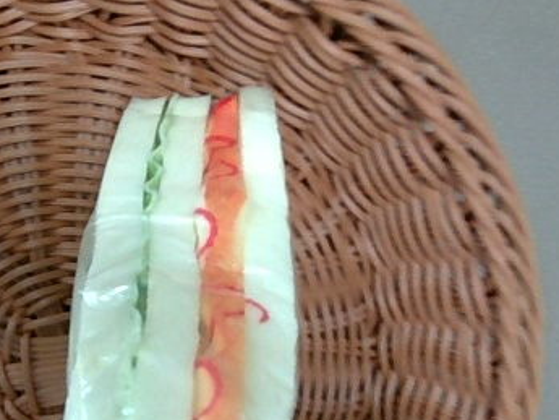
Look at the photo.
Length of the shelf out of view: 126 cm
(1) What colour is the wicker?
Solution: Brown
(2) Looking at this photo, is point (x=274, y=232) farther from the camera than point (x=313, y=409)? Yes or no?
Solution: No.
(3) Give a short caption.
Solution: A wrapped sandwich with layered fillings sits in a woven basket.
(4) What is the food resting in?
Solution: It is resting in a round woven wicker container.
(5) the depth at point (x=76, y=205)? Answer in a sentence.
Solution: Point (x=76, y=205) lies at roughly 21.3 centimetres from the camera.
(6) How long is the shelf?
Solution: The shelf is 126 cm long.
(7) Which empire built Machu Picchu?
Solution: The Inca Empire
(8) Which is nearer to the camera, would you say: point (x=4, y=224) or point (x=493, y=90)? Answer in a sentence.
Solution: Between point (x=493, y=90) and point (x=4, y=224), the nearer to the camera turns out to be point (x=4, y=224).
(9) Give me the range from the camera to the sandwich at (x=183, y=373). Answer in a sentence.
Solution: The distance from the camera to the sandwich at (x=183, y=373) comes out to 12.9 centimetres.
